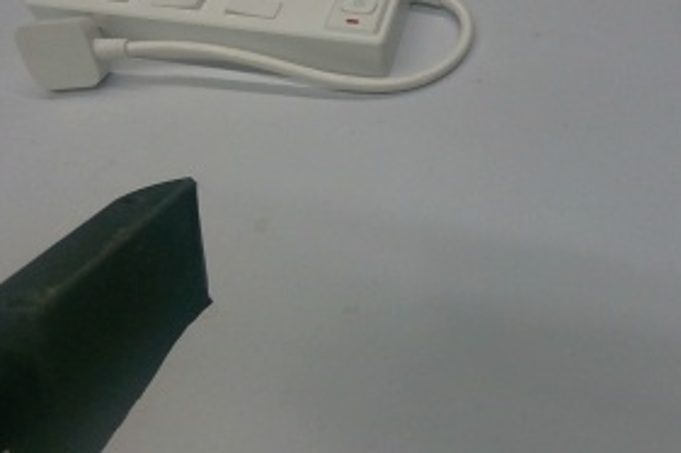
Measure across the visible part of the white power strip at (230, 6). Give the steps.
Actual span: about 25.0 cm
Endpoints: (30, 5), (464, 9)
Apparent span = sqrt((464 - 30)^2 + (9 - 5)^2) = 434 px
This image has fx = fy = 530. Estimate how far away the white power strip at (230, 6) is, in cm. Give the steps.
Depth = focal length * actual span / apparent span = 530 * 25.0 / 434 = 30.5 cm
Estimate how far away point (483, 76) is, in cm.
28.8
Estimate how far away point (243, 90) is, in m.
0.287
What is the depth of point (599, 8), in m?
0.319
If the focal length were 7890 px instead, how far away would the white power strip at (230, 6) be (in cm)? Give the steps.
Depth = focal length * actual span / apparent span = 7890 * 25.0 / 434 = 454.5 cm
